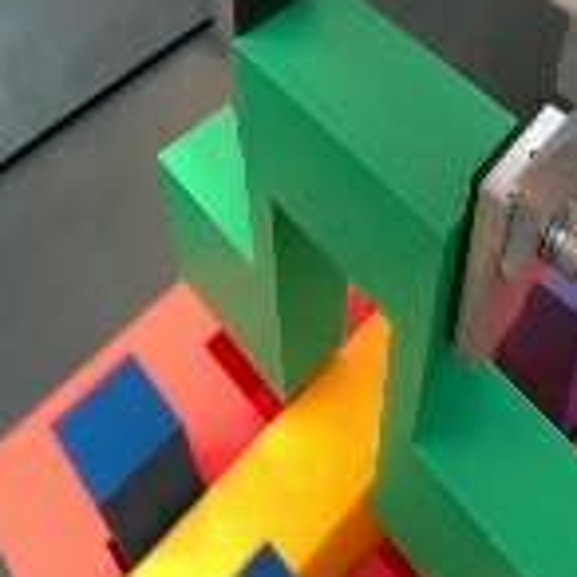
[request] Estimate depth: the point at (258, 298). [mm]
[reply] 196 millimeters.
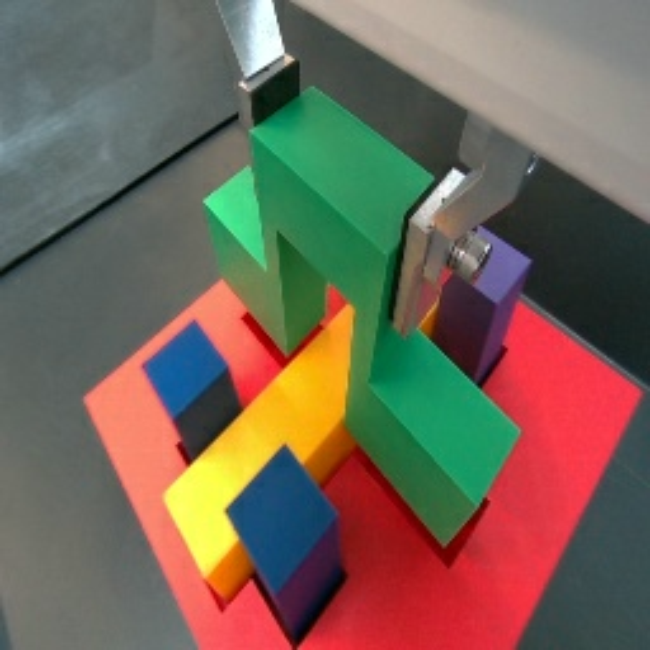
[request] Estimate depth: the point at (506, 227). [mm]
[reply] 315 millimeters.
